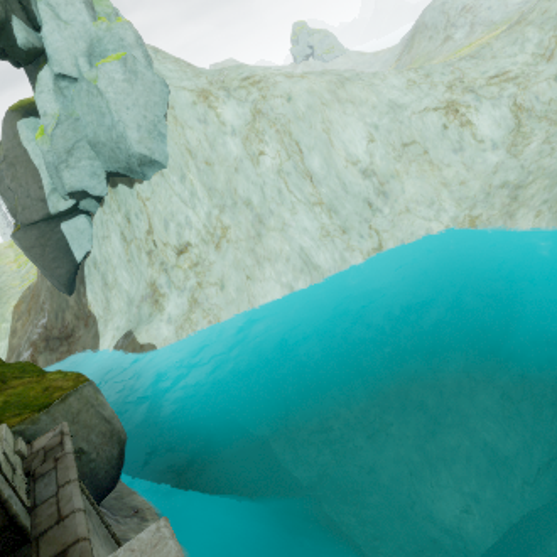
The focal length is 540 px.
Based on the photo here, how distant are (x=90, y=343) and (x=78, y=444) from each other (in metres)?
19.3

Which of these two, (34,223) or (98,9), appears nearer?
(98,9)

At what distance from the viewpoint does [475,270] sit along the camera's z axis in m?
23.9

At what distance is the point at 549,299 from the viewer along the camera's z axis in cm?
2081

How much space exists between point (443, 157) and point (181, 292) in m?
14.2

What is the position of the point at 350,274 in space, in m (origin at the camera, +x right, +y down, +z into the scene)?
(3.17, -0.31, 25.74)

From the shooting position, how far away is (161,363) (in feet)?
88.0

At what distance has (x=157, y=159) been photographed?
90.2 ft

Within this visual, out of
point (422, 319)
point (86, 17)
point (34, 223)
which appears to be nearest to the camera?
point (422, 319)

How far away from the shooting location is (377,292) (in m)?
25.6

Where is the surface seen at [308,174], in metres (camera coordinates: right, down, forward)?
(1.34, -5.21, 26.74)

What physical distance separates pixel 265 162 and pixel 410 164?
6.89 metres

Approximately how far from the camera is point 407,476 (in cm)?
2230

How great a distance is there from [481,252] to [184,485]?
16141 millimetres

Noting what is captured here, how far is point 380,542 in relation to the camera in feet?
63.0

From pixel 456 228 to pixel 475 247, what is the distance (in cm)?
120

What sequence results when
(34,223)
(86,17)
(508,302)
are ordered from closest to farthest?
(508,302) < (86,17) < (34,223)

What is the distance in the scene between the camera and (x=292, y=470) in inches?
924

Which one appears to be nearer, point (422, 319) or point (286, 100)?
point (422, 319)

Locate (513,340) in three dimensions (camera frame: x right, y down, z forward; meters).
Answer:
(8.57, 2.16, 21.72)

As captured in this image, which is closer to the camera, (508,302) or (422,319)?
(508,302)

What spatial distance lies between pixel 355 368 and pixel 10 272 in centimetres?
3847

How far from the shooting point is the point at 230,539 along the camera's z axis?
15598 millimetres
